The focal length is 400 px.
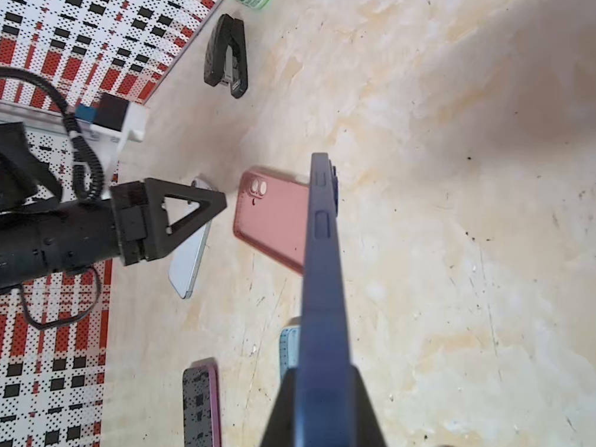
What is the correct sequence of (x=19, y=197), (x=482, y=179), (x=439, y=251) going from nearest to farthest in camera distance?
1. (x=482, y=179)
2. (x=439, y=251)
3. (x=19, y=197)

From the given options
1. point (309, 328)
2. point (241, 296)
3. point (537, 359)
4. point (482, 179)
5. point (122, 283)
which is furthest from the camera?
point (122, 283)

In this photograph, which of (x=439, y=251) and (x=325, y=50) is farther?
(x=325, y=50)

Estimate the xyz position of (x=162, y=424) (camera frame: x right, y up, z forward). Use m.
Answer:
(-0.178, -0.243, 0.574)

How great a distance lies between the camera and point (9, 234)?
330mm

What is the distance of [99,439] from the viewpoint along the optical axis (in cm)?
81.3

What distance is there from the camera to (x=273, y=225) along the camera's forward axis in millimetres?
417

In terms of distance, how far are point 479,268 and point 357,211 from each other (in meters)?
0.109

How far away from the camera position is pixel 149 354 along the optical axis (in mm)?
637

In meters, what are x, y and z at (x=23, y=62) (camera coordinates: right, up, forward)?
(-0.502, 0.281, 0.718)

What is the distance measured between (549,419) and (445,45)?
0.224 m

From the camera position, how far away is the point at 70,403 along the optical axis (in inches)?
31.38

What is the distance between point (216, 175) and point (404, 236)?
309mm

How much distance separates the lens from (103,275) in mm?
882

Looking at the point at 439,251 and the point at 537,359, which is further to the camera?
the point at 439,251

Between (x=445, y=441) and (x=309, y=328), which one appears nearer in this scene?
(x=309, y=328)

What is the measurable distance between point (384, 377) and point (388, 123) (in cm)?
17.8

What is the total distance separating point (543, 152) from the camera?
22.0cm

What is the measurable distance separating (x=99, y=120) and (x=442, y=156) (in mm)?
295

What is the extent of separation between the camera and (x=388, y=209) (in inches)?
11.95

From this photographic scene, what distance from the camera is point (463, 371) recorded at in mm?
253

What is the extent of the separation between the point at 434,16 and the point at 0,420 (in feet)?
2.856

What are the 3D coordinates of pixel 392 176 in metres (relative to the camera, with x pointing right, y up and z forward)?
(0.074, 0.036, 0.303)
